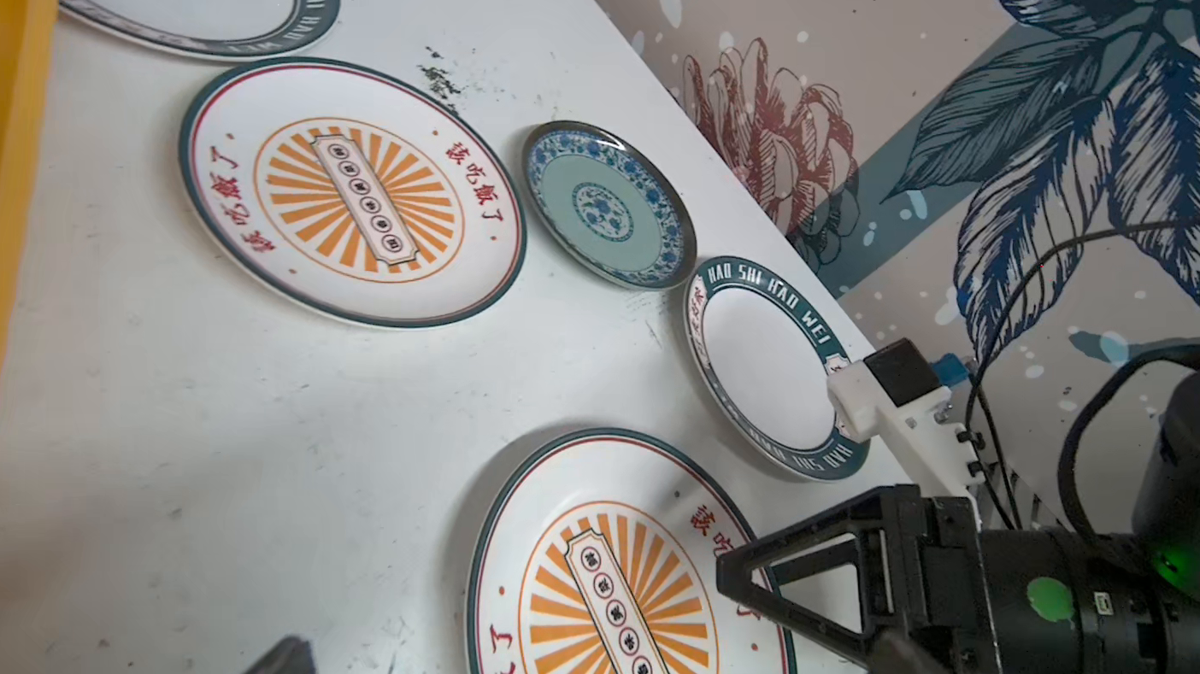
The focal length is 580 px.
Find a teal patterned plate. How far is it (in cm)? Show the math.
Position in the image: (612, 208)
Edge pixels: (534, 130), (684, 280)
Size in the image = sqrt((684 - 534)^2 + (280 - 130)^2) = 212 px
True size: about 15.2 cm
Depth = focal length * true size / size in the image = 580 * 15.2 / 212 = 41.6 cm
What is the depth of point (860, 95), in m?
0.56
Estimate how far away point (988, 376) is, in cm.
56.5
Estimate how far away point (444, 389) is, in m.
0.29
